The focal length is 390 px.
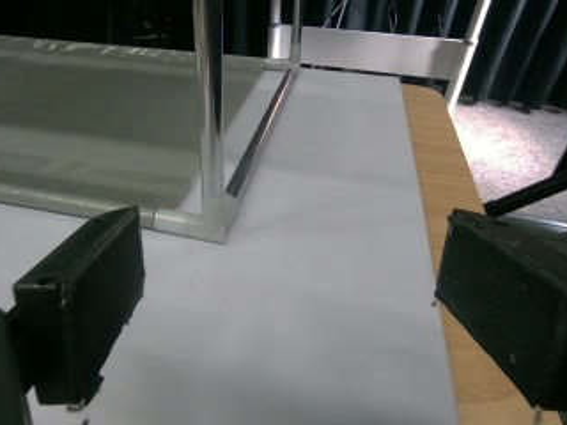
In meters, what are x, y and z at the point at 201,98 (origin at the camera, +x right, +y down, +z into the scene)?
(-0.032, -0.044, 0.147)

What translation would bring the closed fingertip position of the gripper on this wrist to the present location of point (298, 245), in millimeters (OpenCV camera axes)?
(7, 10, 79)

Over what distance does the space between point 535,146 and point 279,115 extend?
163.1 cm

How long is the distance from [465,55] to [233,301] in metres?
1.12

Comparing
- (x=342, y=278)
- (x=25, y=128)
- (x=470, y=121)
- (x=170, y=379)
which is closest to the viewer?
(x=170, y=379)

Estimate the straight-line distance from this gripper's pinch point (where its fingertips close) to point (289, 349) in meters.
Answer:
0.06

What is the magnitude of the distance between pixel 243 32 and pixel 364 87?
125.7 centimetres

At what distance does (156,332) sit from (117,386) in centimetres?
2.4

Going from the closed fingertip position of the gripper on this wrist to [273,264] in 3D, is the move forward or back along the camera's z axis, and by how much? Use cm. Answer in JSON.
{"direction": "forward", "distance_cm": 6.6}

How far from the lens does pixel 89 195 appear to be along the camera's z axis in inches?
8.06

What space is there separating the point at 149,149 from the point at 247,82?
0.493ft

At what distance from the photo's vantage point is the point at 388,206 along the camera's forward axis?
0.736ft

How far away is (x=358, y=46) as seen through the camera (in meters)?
1.05

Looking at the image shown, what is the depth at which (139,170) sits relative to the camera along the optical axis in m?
0.23

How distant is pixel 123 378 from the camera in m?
0.13

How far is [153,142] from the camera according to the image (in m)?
0.26

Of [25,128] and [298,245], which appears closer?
[298,245]

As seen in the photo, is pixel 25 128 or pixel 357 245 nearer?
pixel 357 245

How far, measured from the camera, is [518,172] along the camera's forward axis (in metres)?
1.42

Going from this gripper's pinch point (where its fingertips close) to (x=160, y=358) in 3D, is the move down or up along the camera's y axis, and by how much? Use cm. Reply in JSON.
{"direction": "down", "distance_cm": 4.7}

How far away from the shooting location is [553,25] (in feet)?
5.24

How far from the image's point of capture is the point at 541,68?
5.473 ft

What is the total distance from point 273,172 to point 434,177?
107 mm

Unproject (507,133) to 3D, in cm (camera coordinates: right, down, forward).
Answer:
(92.3, -32.7, 166.5)

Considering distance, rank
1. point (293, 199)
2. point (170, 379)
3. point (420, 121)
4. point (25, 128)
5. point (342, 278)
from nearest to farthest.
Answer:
point (170, 379), point (342, 278), point (293, 199), point (25, 128), point (420, 121)

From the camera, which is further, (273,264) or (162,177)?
(162,177)

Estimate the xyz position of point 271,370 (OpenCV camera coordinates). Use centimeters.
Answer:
(-0.4, 5.6, 13.7)
